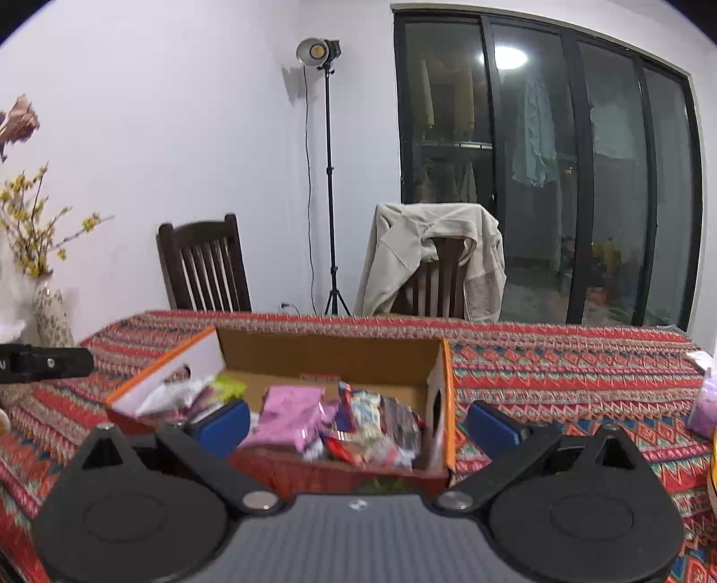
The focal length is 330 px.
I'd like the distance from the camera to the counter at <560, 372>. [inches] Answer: The camera is 16.7 in from the counter at <560, 372>.
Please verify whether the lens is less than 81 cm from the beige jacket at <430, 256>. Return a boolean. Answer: False
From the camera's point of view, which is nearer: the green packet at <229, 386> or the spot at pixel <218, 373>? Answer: The green packet at <229, 386>, I think.
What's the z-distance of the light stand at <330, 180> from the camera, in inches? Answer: Roughly 66.5 in.
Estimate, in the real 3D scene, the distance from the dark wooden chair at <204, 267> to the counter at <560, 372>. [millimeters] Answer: roughly 1034 mm
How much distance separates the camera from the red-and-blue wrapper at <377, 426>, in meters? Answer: 0.249 m or so.
